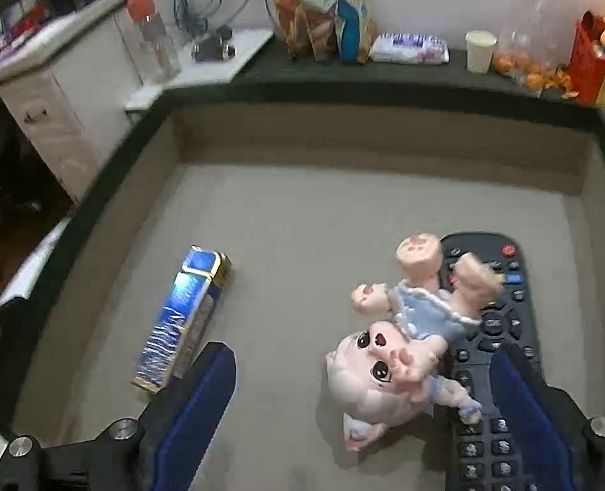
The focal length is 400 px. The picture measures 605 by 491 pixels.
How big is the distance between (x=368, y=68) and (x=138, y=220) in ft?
2.662

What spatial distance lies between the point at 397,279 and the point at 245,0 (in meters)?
1.108

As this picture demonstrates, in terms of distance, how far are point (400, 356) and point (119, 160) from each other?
0.652 feet

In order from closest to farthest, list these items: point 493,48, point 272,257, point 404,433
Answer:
point 404,433, point 272,257, point 493,48

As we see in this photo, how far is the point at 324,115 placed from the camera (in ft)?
0.764

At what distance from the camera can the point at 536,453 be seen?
0.068 meters

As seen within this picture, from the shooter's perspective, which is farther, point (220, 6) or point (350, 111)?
point (220, 6)

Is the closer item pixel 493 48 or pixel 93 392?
pixel 93 392

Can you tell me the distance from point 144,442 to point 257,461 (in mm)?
100

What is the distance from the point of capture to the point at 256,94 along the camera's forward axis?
0.236 meters

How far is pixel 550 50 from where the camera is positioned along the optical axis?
2.437 feet

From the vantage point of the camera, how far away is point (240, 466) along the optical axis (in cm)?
15.5

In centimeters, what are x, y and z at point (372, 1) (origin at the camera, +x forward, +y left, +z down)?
(88.3, -16.2, -64.0)

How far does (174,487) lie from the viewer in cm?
6.9

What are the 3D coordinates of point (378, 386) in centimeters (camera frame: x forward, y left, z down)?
(12.9, -2.5, 4.9)

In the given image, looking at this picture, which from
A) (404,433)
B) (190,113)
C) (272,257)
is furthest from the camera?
(190,113)

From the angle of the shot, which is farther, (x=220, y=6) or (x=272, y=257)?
(x=220, y=6)

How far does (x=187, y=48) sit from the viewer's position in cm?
107.3

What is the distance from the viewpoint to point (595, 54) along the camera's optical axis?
0.585 m

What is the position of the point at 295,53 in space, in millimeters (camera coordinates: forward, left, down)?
(990, 33, -521)

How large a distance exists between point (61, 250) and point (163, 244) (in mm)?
68

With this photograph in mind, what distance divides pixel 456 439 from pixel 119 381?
16.9cm

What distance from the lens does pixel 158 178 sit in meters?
0.260
